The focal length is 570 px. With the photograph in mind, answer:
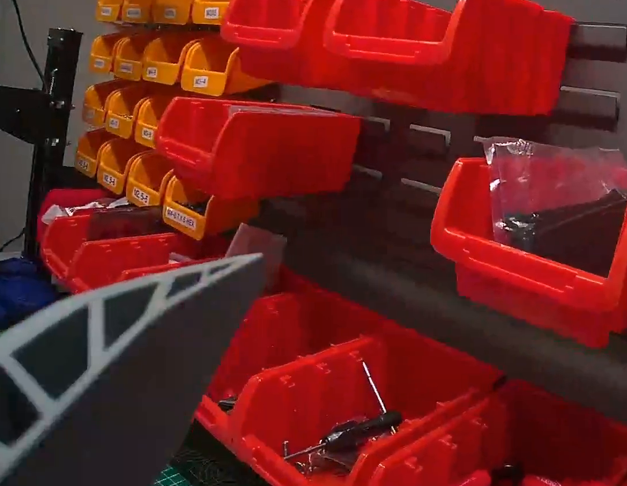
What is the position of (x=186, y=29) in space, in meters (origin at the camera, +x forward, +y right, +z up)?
(0.715, -0.170, 0.263)

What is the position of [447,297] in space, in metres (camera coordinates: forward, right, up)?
(0.495, 0.113, -0.052)

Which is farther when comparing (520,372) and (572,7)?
(520,372)

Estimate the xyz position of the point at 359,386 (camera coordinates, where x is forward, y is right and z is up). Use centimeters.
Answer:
(44.6, 3.3, -10.9)

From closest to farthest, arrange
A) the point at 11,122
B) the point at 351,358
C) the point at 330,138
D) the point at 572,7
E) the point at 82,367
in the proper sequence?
the point at 82,367 → the point at 572,7 → the point at 351,358 → the point at 330,138 → the point at 11,122

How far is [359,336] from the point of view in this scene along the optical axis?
1.648 ft

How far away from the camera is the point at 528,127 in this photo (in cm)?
41.3

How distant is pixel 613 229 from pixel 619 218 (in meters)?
0.010

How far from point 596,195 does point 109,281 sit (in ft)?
1.621

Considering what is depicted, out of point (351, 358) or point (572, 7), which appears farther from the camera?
point (351, 358)

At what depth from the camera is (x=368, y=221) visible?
1.819 feet

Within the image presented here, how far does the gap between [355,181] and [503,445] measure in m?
0.280

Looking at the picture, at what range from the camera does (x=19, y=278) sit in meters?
0.777

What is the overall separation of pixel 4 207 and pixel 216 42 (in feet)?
5.278

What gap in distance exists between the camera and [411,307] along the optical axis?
527 millimetres

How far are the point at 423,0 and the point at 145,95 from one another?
1.543 feet

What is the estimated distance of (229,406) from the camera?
0.488 metres

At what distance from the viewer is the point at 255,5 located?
43.9cm

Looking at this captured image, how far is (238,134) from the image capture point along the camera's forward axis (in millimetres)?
456

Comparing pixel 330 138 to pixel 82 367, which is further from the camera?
pixel 330 138

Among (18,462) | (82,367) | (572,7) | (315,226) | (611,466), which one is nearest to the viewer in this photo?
(18,462)

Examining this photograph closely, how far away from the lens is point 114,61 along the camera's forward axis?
0.797 meters
